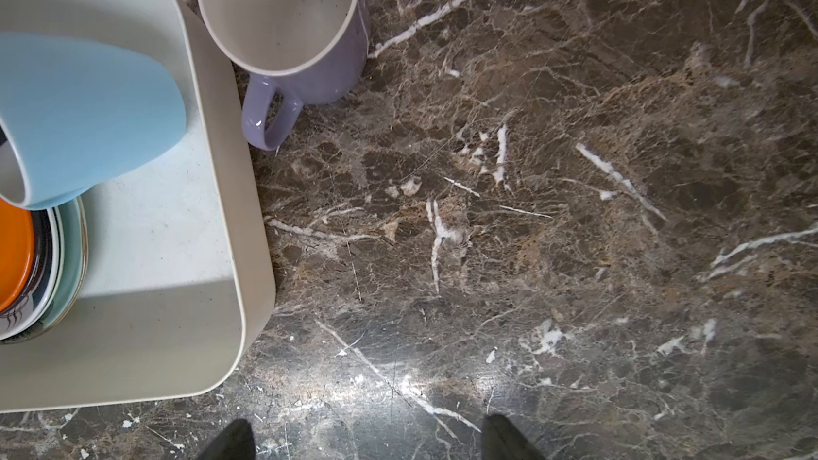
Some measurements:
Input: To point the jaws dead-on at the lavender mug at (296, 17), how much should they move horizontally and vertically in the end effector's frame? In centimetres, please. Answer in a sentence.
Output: Adjust 5.1 cm left and 12.3 cm up.
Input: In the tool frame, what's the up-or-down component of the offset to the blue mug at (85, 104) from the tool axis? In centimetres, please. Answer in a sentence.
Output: Move 7.3 cm up.
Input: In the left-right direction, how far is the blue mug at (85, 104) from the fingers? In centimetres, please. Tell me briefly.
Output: 15.7 cm left, roughly.
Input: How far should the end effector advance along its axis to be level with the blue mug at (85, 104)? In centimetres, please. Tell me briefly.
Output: Still 13.9 cm.
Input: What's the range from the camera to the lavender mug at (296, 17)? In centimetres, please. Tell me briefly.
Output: About 24.7 cm from the camera.
